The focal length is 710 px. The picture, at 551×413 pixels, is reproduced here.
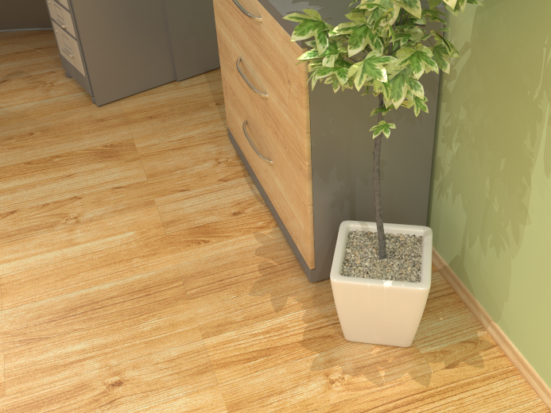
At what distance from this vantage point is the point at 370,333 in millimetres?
2297

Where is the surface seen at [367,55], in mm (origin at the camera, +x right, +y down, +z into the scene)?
(216, -353, 1651)

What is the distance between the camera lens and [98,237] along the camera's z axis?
9.48ft

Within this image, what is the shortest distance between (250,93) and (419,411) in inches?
53.4

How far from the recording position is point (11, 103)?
388cm

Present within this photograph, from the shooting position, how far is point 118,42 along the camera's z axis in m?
3.66

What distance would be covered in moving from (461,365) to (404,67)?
104 centimetres

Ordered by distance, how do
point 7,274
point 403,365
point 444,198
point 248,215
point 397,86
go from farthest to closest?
point 248,215 > point 7,274 > point 444,198 > point 403,365 > point 397,86

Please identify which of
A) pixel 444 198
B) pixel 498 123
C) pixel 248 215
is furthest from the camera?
pixel 248 215

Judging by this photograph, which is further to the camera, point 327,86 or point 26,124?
point 26,124

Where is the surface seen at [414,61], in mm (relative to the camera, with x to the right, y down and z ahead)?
(326, -340, 1651)

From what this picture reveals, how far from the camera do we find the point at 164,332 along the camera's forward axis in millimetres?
2444

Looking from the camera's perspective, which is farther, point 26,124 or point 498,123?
point 26,124

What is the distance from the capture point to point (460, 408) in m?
2.12

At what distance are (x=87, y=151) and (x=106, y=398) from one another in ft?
5.04

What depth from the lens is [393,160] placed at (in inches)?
93.8

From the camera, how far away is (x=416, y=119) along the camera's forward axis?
232 cm

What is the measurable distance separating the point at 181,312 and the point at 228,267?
0.28m

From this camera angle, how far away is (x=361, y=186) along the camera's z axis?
2.40m

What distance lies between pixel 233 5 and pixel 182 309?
117cm

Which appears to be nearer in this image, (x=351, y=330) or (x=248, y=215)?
(x=351, y=330)

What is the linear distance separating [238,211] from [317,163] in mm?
763

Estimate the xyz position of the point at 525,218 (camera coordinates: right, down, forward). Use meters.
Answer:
(0.71, 0.03, 2.01)
